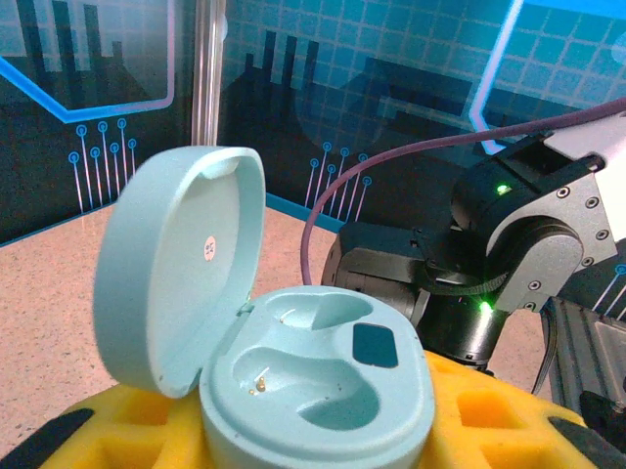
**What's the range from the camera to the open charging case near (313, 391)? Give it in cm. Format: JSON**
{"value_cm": 6.6}

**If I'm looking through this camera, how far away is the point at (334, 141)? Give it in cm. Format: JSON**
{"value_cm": 70.3}

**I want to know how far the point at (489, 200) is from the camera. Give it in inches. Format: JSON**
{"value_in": 8.6}

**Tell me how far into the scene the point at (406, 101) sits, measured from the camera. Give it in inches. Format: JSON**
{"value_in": 24.5}

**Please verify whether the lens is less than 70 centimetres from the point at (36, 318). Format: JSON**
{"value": true}

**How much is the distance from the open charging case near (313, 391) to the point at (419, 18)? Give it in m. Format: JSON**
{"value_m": 0.634}

